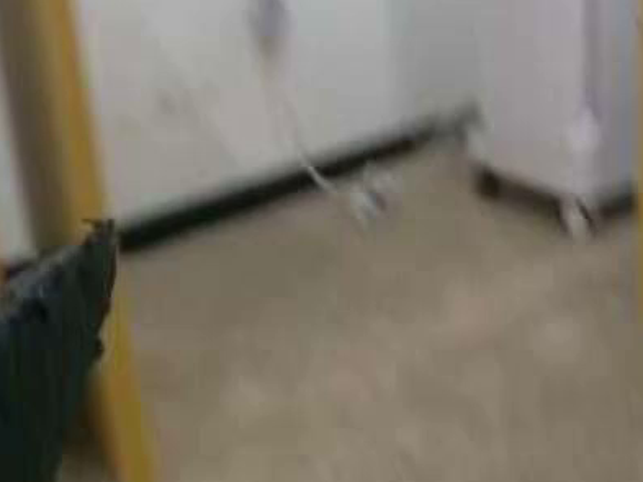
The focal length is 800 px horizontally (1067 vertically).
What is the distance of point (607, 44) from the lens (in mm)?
1220

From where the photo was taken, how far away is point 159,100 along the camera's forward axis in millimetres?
1526

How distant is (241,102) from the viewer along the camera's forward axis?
1.599 meters

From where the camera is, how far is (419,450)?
98.1 cm

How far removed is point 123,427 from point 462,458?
15.59 inches

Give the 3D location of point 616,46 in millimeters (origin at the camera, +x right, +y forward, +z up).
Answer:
(469, 1229, 231)

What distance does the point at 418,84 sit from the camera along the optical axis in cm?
178.8

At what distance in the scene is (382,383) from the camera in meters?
1.118

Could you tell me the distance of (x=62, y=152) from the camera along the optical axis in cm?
78.8

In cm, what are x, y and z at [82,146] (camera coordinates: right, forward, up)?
(-22.8, 78.9, 6.8)

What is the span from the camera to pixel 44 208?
906mm

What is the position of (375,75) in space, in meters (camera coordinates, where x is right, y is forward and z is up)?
(0.123, 1.734, 0.269)

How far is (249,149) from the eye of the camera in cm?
162.7
